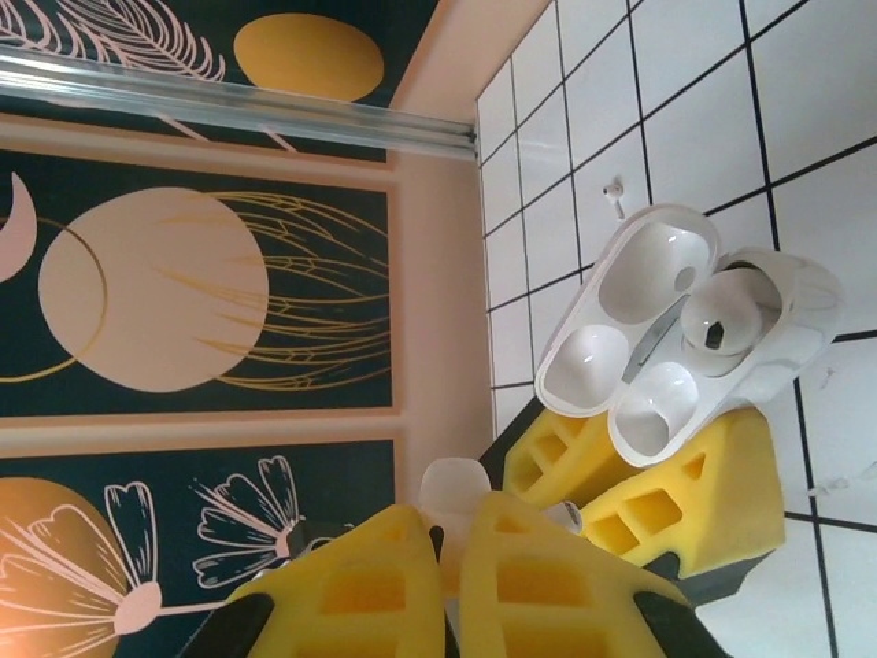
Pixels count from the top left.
### Give your best guess for how wide the earbud seen at column 722, row 318 is. Give it in mm. No need to be exact. Tell me briefly.
Roughly 16 mm.

### how far away is the earbud seen at column 722, row 318 from the camera in this shot
Give it in mm. No need to be exact. Tell me briefly.
Somewhere near 108 mm.

### Before I go further, how long is the earbud seen at column 722, row 318? Give it in mm. No need to be exact. Tell me briefly.
Estimated 22 mm.

